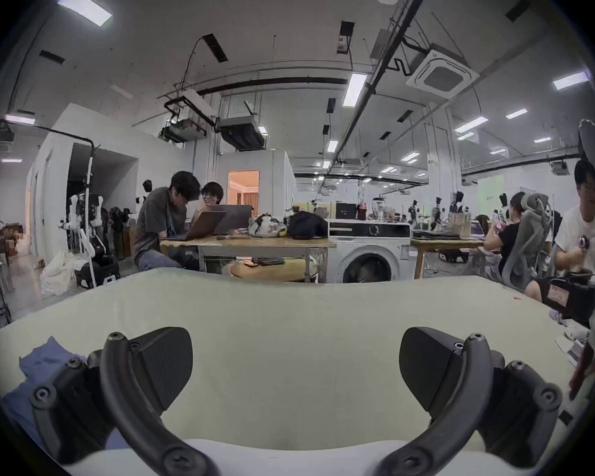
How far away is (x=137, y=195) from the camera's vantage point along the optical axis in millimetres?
3236

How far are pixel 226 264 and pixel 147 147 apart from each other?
4.304 meters

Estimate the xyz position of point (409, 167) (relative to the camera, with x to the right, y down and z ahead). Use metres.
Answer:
(5.051, -3.154, 7.051)

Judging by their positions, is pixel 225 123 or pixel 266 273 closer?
pixel 266 273

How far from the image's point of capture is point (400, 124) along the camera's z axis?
6.341m

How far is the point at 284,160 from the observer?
5.838m

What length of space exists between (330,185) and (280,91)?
173.69 inches

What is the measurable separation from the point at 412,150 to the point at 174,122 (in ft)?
27.515

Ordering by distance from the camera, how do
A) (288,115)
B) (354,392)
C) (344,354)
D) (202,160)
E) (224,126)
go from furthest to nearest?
(288,115) > (202,160) > (224,126) > (344,354) > (354,392)

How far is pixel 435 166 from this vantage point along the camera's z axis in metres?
4.911

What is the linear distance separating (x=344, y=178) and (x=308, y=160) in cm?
184.0

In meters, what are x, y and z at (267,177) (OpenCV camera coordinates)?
(-0.980, -1.964, 5.816)

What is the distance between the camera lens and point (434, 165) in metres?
4.929

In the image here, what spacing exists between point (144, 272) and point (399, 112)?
844.8 centimetres

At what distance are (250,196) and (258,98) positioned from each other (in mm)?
3563

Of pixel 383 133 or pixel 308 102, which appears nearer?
pixel 308 102

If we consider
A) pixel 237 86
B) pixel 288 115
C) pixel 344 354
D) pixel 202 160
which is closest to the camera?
pixel 344 354

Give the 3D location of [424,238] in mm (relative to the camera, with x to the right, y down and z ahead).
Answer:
(895, 7, 1128)

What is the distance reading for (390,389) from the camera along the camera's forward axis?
0.242 metres

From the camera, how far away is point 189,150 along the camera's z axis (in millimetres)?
4918

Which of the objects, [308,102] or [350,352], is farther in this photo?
[308,102]

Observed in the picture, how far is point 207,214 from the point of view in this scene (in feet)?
3.230

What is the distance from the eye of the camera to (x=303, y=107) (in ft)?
19.777
